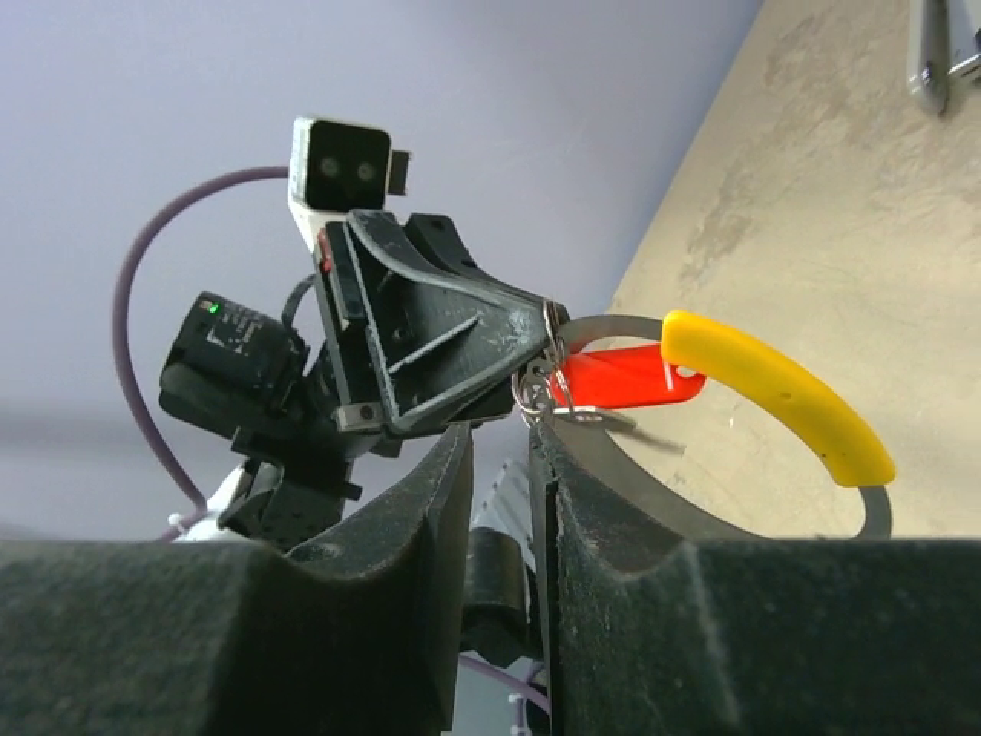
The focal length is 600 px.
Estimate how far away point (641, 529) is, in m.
0.08
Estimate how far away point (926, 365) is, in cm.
34.8
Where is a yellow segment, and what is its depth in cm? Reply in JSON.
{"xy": [733, 359], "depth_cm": 16.8}
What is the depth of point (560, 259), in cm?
72.4
